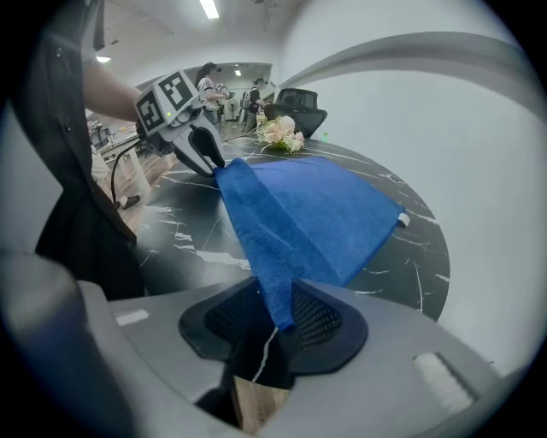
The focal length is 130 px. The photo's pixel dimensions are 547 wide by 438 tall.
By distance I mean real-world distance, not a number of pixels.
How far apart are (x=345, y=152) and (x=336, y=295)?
1.957 ft

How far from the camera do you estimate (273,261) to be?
134 mm

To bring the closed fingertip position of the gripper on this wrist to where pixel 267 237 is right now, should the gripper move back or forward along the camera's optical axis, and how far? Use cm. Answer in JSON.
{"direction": "forward", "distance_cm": 4.3}

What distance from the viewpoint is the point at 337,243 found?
0.507 feet

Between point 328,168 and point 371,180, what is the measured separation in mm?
134

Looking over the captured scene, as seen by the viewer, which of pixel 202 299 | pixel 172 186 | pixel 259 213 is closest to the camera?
pixel 202 299

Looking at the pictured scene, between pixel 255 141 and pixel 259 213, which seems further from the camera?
pixel 255 141

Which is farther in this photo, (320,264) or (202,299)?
(320,264)

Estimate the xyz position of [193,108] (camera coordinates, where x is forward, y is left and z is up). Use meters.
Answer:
(0.155, 0.139, 0.181)

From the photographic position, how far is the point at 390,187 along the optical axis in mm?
298

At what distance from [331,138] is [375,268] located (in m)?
1.44

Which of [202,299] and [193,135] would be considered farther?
[193,135]

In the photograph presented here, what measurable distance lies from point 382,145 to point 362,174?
642 mm

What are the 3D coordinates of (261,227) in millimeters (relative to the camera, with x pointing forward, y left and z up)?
(157, 19, -13)

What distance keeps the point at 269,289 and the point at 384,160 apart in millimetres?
994

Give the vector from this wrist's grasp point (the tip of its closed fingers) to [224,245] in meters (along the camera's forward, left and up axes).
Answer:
(0.039, 0.055, 0.019)

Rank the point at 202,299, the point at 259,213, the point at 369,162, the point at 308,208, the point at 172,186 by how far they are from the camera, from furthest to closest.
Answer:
the point at 369,162, the point at 172,186, the point at 308,208, the point at 259,213, the point at 202,299

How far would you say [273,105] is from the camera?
0.79 meters

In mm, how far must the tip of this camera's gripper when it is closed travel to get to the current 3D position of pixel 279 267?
26

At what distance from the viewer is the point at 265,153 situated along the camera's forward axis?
378 millimetres

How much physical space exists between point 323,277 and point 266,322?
0.245ft

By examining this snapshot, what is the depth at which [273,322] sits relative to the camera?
105 mm

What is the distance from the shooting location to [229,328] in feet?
0.22

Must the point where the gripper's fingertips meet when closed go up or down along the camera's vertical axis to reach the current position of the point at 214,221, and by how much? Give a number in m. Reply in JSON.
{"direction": "up", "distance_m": 0.045}

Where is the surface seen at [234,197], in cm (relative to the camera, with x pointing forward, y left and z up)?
(19.6, 6.6, 3.0)

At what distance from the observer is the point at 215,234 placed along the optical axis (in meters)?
0.15

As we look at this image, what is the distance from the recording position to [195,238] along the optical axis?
14.8cm
